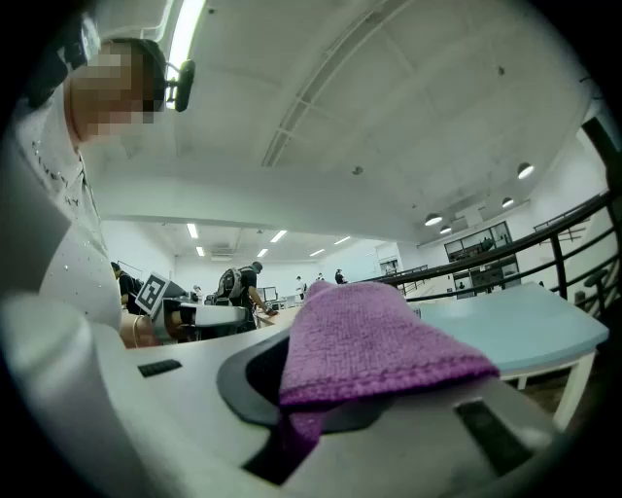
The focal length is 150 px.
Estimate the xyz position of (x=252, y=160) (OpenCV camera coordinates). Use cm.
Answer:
(-109.5, -154.8, 237.7)

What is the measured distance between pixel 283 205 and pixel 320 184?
3.561 feet

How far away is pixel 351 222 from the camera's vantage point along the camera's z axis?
332.2 cm

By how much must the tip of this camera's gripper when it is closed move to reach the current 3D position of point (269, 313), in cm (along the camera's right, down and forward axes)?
(-53.4, 82.4, 164.2)

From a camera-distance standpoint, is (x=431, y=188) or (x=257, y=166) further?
(x=431, y=188)

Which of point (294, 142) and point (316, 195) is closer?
point (294, 142)

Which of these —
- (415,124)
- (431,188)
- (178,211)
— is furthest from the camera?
(431,188)

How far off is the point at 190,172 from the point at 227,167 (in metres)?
0.64

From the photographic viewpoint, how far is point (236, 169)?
7.333 feet

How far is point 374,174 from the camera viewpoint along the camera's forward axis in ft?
10.35

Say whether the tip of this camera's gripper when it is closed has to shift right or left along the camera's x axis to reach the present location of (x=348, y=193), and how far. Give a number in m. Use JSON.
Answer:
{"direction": "right", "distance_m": 0.905}

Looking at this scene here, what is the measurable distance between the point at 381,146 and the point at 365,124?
61.0cm

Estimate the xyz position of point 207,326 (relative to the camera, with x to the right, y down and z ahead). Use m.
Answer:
(-0.145, 0.112, 0.164)

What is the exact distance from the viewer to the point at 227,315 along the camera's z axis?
0.629 feet

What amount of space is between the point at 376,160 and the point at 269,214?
99.41 inches

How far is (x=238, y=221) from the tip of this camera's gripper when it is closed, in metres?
2.27

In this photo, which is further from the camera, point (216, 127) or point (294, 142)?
point (294, 142)

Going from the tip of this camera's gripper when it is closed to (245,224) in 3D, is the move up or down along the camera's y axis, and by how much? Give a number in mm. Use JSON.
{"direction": "up", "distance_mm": 384}

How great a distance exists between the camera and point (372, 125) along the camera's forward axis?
6.814ft

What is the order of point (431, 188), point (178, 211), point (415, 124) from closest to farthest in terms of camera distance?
point (178, 211) → point (415, 124) → point (431, 188)

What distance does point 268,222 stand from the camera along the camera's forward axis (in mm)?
2304

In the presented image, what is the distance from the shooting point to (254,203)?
225.8 cm

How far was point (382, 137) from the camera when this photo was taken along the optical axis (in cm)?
228.6

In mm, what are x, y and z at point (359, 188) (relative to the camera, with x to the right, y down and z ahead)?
(1242, -1505, 3635)

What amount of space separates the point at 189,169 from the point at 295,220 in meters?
2.04

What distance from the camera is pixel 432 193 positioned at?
3575mm

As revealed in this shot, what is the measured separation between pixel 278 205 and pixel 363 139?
2.04 metres
